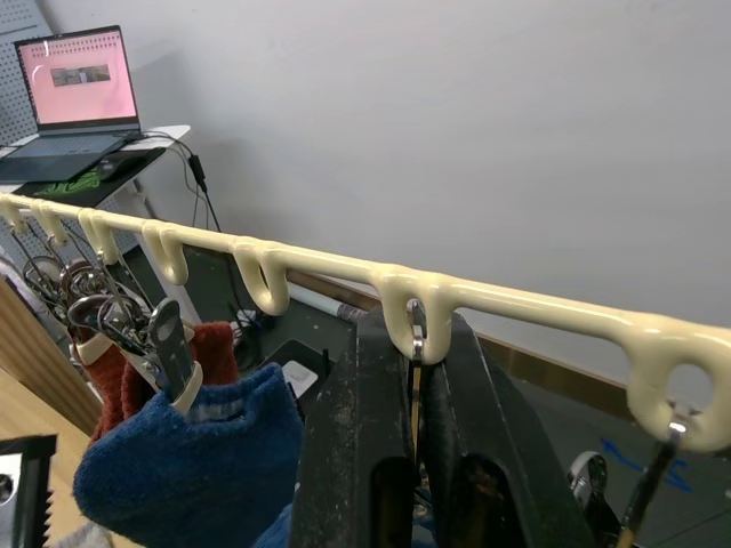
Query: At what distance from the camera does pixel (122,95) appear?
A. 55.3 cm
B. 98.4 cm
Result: B. 98.4 cm
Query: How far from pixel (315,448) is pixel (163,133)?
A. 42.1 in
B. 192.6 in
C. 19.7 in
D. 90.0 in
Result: A. 42.1 in
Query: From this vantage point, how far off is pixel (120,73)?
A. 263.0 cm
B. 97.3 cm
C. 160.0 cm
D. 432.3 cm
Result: B. 97.3 cm
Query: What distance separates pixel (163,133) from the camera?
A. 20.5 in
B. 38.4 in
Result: B. 38.4 in
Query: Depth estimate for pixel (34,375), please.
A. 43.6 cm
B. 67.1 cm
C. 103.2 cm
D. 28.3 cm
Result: A. 43.6 cm
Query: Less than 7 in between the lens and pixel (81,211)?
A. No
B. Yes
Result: B. Yes
